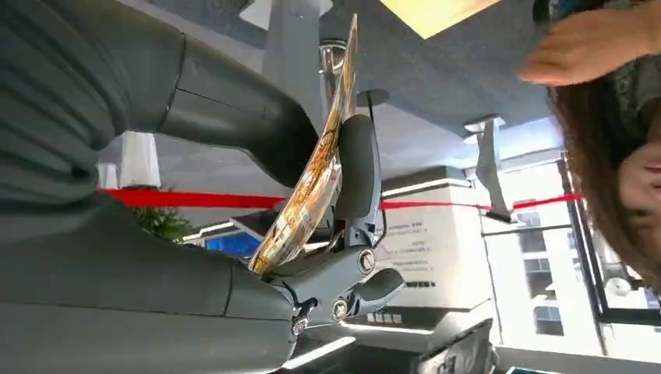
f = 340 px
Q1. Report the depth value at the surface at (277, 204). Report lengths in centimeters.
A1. 132.8

